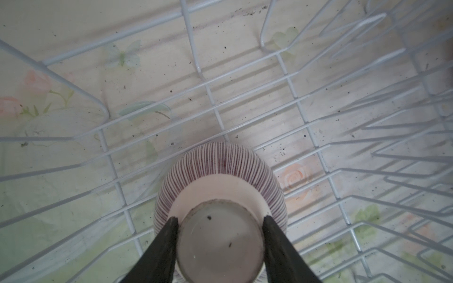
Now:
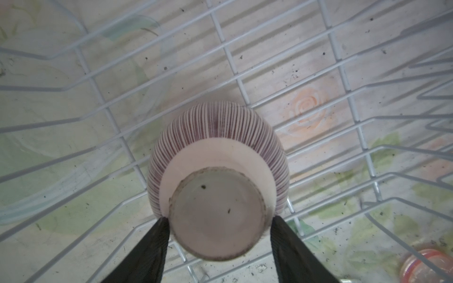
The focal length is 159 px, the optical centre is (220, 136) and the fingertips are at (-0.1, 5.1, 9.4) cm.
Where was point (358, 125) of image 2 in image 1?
[339, 202]
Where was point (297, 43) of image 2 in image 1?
[282, 128]
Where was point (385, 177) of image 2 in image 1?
[370, 252]
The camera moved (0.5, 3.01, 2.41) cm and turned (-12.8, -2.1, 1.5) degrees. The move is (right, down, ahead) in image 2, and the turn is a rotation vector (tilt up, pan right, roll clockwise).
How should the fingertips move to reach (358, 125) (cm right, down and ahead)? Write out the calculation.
Match in image 1: (339, 202)
Lens distortion: small, but non-square pixels can throw off triangulation
Depth by eye ≈ 14.5 cm
Right of the camera = (x − centre x) × depth / focal length = (358 − 220) × 14.5 / 159 = 12.6 cm
Down from the camera = (y − centre y) × depth / focal length = (125 − 136) × 14.5 / 159 = -1.0 cm
Offset = (right, down, depth) − fingertips = (12.6, -1.0, 14.5) − (-0.1, 5.1, 9.4) = (12.7, -6.1, 5.1) cm
Between the fingers? no
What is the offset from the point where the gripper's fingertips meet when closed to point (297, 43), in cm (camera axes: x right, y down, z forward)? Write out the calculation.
Match in image 1: (282, 128)
Lens distortion: small, but non-square pixels can throw off triangulation
Depth by eye ≈ 15.0 cm
Right of the camera ≈ 7.2 cm
Down from the camera ≈ -8.2 cm
Offset = (right, down, depth) − fingertips = (7.2, -8.2, 15.0) − (-0.1, 5.1, 9.4) = (7.3, -13.3, 5.6) cm
Between the fingers? no
